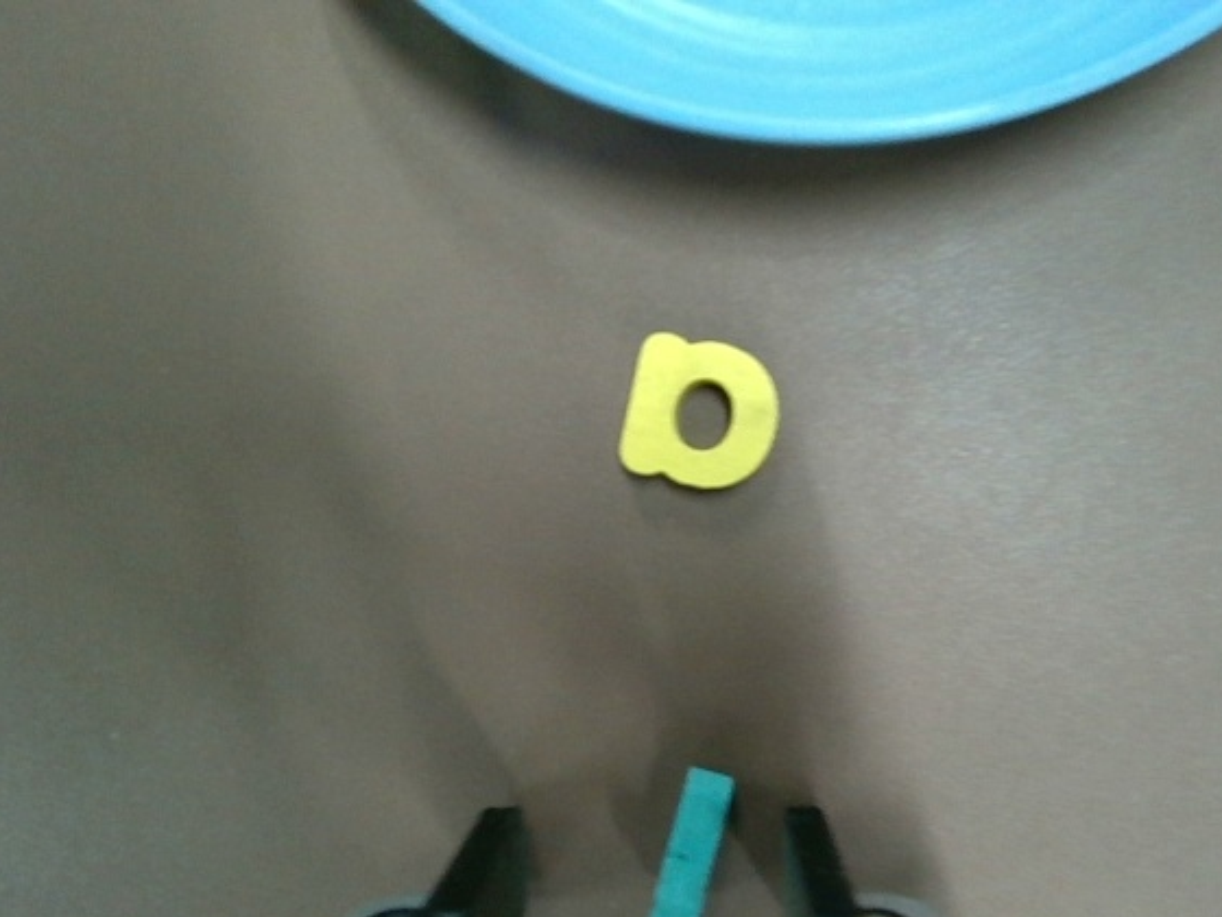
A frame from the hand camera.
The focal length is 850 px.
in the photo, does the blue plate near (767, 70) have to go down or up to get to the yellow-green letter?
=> Down
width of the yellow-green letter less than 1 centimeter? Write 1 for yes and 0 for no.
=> 0
